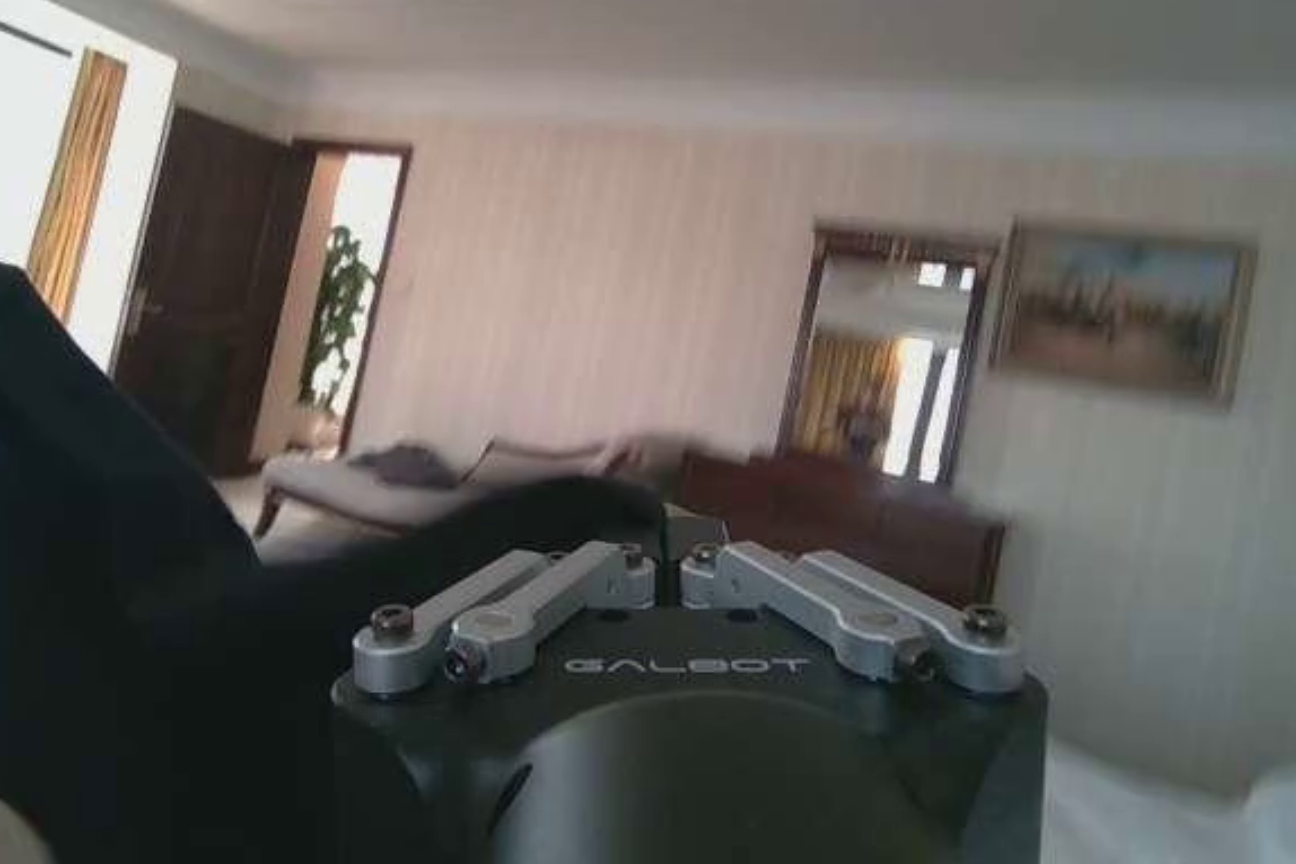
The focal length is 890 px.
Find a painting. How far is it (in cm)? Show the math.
Pixel: (1121, 307)
Endpoints: (1110, 388), (1132, 232)
Apparent size = √((1132 − 1110)² + (388 − 232)²) = 158 px
True size ≈ 57.5 cm
Depth = focal length × true size ÷ apparent size = 890 × 57.5 ÷ 158 = 323.9 cm
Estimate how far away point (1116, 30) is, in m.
2.786
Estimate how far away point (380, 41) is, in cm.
429.8
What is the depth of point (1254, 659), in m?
2.870
